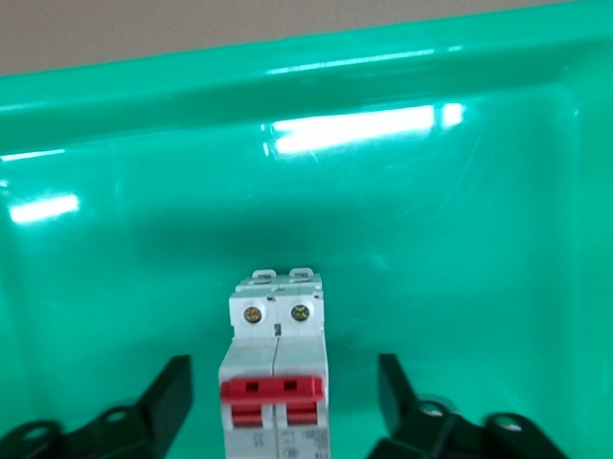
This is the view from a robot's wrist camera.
Question: Straight-line distance, gripper fingertips to the circuit breaker?
A. 4.3 centimeters B. 1.9 centimeters C. 2.9 centimeters D. 1.3 centimeters
Answer: A.

